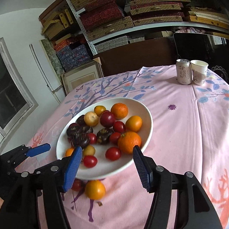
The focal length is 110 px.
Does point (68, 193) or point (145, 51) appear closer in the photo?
point (68, 193)

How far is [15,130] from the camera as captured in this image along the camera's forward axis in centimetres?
84.0

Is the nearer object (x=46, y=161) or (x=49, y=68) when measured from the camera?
(x=46, y=161)

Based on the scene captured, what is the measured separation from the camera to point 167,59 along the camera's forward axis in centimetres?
92.3

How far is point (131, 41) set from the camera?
99.9cm

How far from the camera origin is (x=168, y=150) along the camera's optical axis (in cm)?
19.1

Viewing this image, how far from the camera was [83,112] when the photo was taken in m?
0.36

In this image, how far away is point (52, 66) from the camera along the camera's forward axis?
1298mm

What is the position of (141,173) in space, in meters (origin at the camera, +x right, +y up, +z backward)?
(0.025, -0.052, -0.084)

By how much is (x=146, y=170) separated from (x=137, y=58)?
3.883 feet

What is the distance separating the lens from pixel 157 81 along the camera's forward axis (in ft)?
1.39

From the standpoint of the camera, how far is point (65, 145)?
27.8cm

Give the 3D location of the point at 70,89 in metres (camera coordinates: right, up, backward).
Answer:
(-0.623, 0.367, -1.442)

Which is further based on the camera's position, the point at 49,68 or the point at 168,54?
the point at 49,68

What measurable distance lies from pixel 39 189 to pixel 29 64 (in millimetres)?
1573

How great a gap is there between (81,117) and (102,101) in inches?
3.44

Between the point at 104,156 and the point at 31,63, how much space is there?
152.9 centimetres
